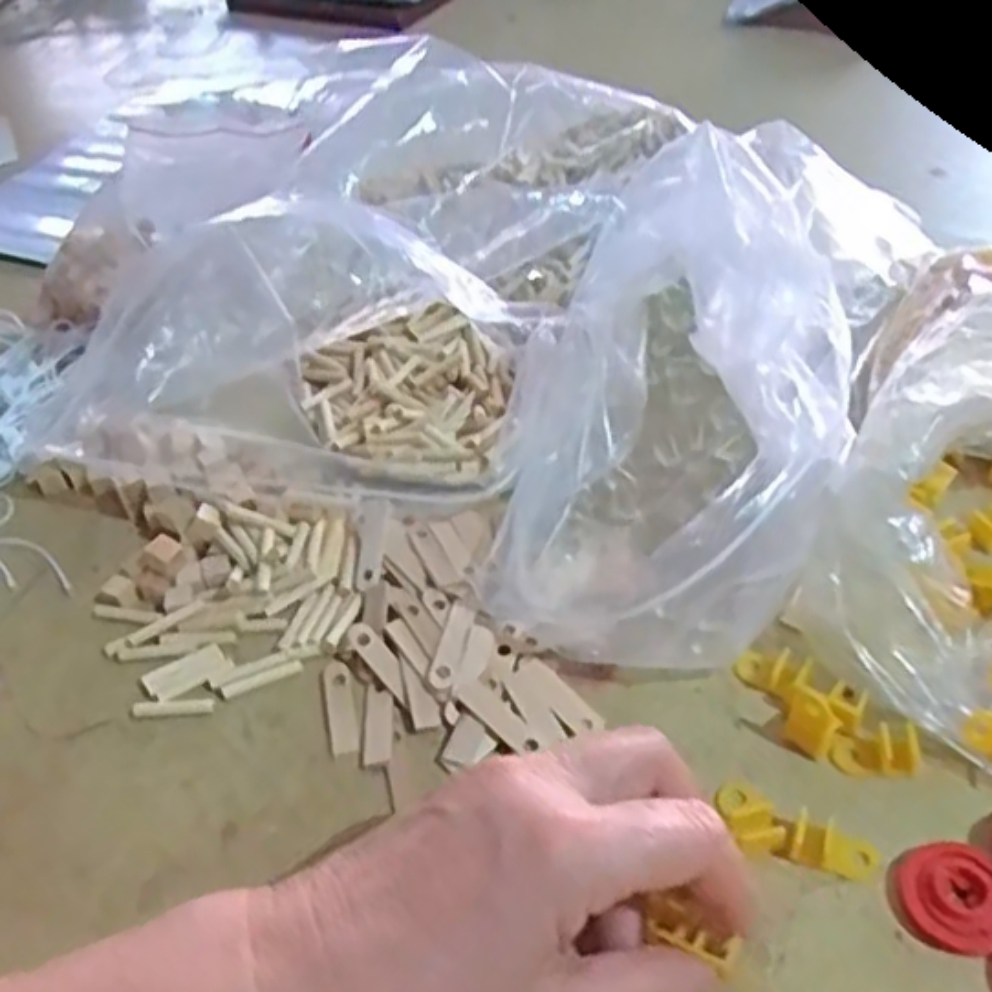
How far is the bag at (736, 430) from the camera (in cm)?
41.7
